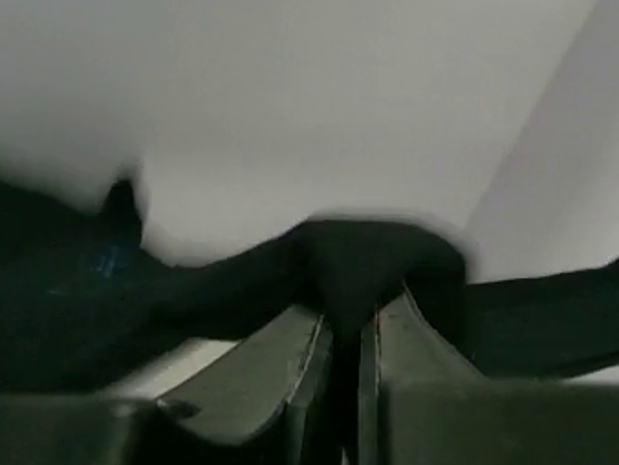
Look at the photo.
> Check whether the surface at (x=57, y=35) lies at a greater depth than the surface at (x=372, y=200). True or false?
False
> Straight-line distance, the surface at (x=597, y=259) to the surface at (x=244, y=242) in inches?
19.4 inches
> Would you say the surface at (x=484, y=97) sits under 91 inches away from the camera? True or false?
True
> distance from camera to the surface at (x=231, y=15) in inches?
28.0 inches
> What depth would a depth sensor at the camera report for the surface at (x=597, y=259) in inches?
38.6 inches
